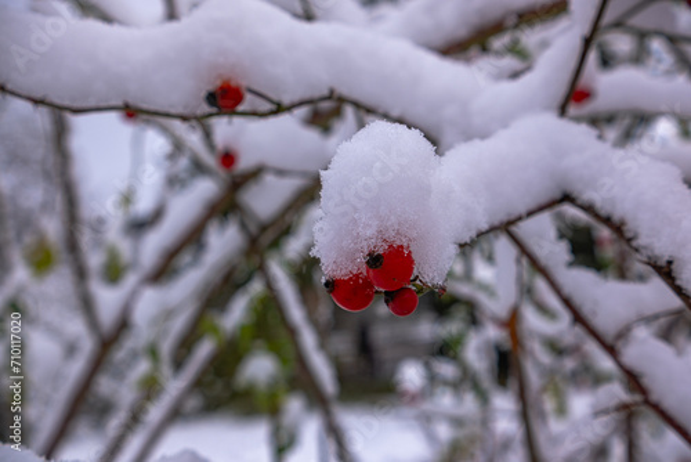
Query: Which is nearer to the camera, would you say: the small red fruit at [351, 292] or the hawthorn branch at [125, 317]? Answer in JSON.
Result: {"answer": "small red fruit"}
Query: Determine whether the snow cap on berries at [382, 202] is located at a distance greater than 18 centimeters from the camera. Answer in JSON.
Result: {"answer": false}
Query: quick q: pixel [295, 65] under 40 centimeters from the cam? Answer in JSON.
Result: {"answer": true}
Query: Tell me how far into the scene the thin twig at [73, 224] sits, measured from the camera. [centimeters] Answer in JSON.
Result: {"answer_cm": 27.3}
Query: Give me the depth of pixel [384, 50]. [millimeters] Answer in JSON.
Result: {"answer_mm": 170}
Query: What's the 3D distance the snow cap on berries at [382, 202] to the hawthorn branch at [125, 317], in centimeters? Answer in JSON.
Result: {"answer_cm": 20.4}
